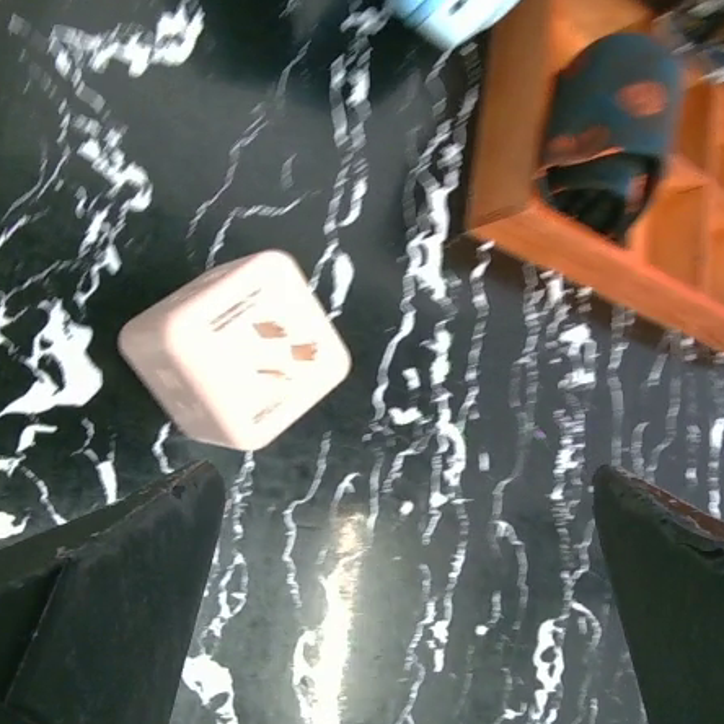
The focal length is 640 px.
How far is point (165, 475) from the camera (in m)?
0.260
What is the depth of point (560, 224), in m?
0.343
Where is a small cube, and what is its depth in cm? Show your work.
Position in the image: (240, 349)
Opposite edges: (192, 283), (288, 427)
Size in the image = √((288 - 192)² + (427 - 283)²) = 173 px
Physical size ≈ 6.1 cm
Depth = focal length × physical size / size in the image = 640 × 6.1 / 173 = 22.6 cm
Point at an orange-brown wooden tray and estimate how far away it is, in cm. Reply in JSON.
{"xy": [703, 268], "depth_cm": 43.9}
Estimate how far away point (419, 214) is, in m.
0.346
